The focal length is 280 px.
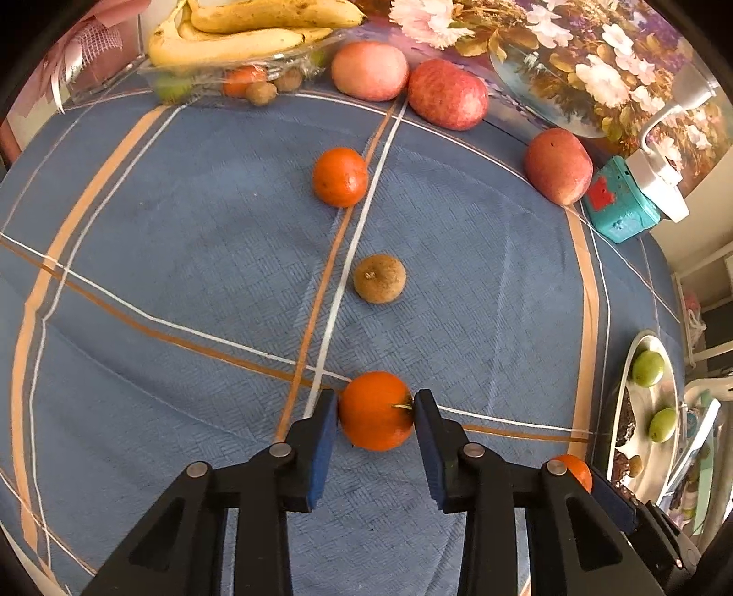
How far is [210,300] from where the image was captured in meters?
0.131

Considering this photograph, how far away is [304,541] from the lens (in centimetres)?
11.0

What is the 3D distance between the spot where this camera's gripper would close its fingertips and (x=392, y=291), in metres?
0.052

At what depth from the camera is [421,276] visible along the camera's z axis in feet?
0.533

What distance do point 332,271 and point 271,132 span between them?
0.128m

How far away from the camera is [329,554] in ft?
0.363

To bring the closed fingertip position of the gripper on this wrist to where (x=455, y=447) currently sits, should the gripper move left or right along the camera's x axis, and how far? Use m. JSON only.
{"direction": "right", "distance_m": 0.026}

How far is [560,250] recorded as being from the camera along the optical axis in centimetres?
19.9

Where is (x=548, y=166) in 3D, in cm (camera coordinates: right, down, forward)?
(16.2, -14.3, 19.1)

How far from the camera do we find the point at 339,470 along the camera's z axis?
12.6cm

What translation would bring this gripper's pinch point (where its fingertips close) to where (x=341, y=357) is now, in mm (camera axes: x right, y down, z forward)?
(-15, -17, 10)

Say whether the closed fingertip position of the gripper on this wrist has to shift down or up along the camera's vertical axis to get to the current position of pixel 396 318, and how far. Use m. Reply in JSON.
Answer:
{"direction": "up", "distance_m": 0.037}

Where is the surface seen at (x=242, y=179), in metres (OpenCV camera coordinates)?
(-0.084, -0.092, 0.152)

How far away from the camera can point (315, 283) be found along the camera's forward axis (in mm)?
147

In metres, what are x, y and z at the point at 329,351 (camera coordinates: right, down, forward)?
(-0.021, 0.015, 0.139)

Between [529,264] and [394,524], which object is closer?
[394,524]

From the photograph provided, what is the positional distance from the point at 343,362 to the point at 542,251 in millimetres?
179

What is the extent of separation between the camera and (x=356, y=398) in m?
0.116

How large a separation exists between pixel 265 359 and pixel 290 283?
0.138 feet

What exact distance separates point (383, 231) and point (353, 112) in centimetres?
12.8

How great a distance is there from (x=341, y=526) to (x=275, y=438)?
0.059 m

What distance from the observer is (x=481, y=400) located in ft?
0.498

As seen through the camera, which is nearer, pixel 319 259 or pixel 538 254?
pixel 319 259

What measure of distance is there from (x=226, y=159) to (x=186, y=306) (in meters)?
0.108

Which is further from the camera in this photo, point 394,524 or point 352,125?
point 352,125

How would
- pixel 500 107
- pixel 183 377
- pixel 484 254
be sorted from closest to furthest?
pixel 183 377 → pixel 484 254 → pixel 500 107

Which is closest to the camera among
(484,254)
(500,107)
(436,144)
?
(484,254)
